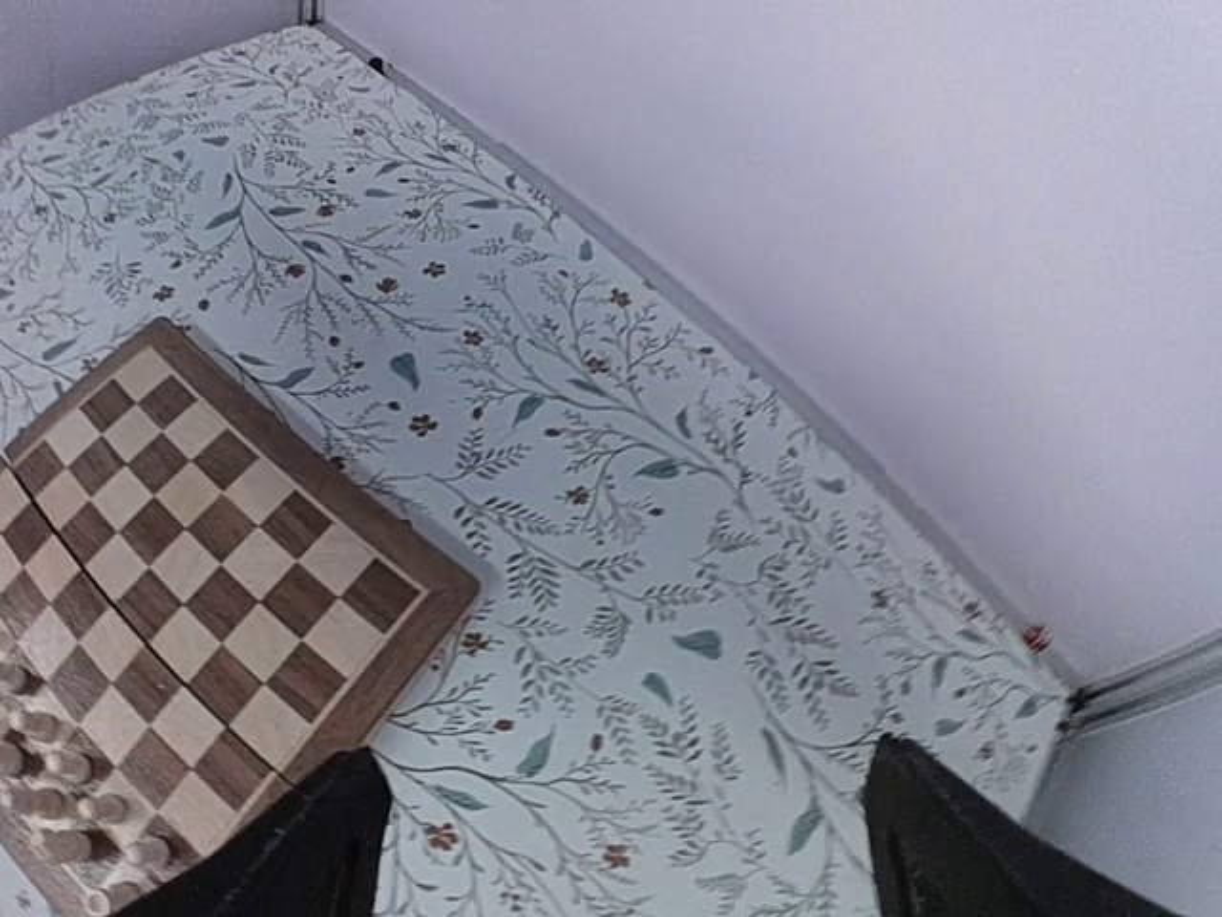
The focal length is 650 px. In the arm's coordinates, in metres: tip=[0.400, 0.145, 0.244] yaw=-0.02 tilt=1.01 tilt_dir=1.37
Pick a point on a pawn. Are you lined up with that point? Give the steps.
Pawn: at (107, 810)
Where the gripper would land if lowered straight down: (495, 801)
Offset right in the image ≈ -0.194 m
Offset up in the image ≈ -0.035 m
Image right, in the arm's axes = (cos(yaw), sin(yaw)) = (cos(-0.02), sin(-0.02)) = (1.000, -0.020)
Image up, in the arm's axes = (-sin(yaw), cos(yaw)) = (0.020, 1.000)
Move = offset right × image right + offset up × image up = -0.194 × (1.000, -0.020) + (-0.035) × (0.020, 1.000) = (-0.195, -0.031) m
New position = tip + move = (0.400, 0.145) + (-0.195, -0.031) = (0.205, 0.114) m
Distance to move = √((-0.195)² + (-0.031)²) = 0.197 m
Lined up (within 0.02 m)? 0.197 ≥ 0.02, so no
